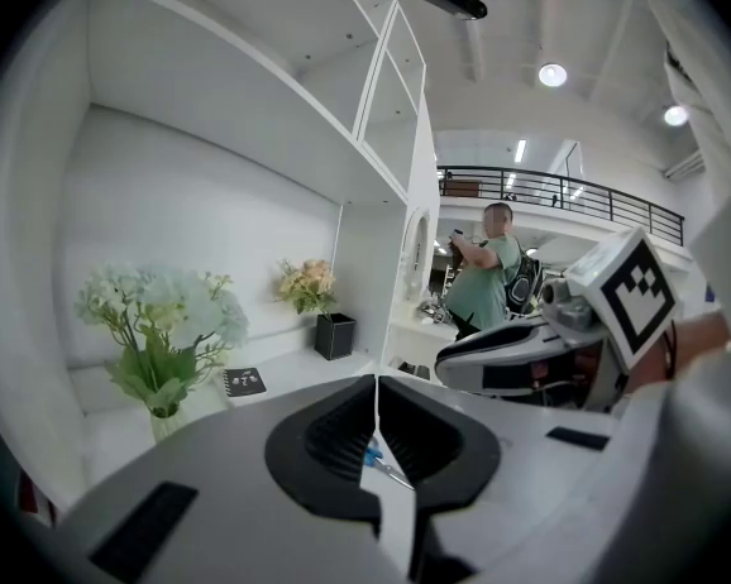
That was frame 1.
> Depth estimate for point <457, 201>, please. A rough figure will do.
In this image, the depth of point <457, 201> is roughly 144 in.
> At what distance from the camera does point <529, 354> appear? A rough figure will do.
The picture puts point <529, 354> at a depth of 4 in.
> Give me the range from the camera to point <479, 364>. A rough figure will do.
Looking through the camera, point <479, 364> is about 5 in away.
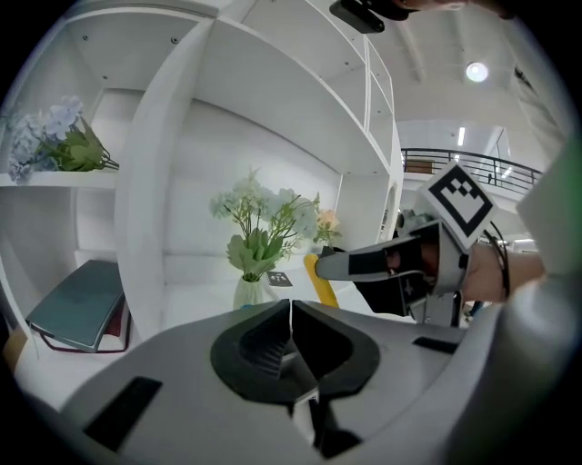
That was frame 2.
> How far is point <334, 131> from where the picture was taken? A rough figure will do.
In camera coordinates, point <334, 131> has a depth of 13 in.
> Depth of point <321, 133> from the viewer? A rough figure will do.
The camera's distance to point <321, 133> comes out to 14 in.
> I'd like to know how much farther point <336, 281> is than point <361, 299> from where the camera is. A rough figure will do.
From the camera, point <336, 281> is more distant than point <361, 299> by 3 in.
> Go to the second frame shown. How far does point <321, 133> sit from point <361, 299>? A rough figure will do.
Point <361, 299> and point <321, 133> sit about 23 in from each other.
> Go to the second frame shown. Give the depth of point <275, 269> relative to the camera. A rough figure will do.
From where the picture was taken, point <275, 269> is about 20 in away.
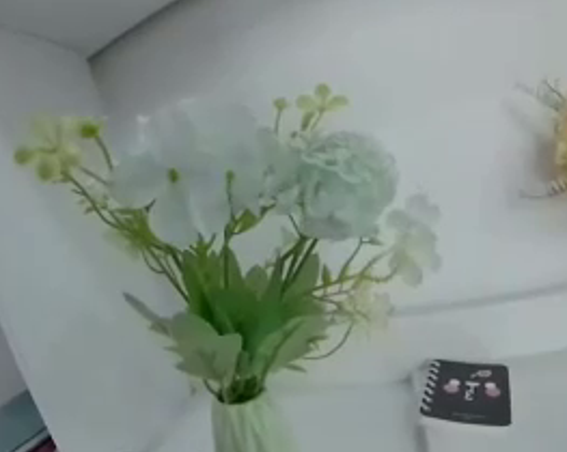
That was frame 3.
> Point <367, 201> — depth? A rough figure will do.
The distance between the lens and point <367, 201> is 4 in.
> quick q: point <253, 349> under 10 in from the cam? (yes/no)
Yes
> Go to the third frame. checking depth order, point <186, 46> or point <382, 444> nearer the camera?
Comparing how far point <186, 46> and point <382, 444> are from the camera, the nearer is point <382, 444>.
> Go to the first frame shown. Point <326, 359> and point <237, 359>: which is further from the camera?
Depth comparison of point <326, 359> and point <237, 359>: the farther is point <326, 359>.
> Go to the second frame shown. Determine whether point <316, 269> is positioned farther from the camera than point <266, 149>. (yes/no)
No
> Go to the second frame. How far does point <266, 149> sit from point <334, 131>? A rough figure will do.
The segment joining point <334, 131> and point <266, 149> has a length of 8 in.
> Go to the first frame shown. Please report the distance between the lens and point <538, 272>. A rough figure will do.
Looking through the camera, point <538, 272> is about 40 in away.
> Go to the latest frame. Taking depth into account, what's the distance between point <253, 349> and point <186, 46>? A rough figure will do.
Taking depth into account, point <253, 349> and point <186, 46> are 15 in apart.
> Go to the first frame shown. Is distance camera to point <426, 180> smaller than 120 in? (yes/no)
Yes
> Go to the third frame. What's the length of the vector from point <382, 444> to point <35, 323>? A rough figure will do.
Between point <382, 444> and point <35, 323>, the distance is 13 in.
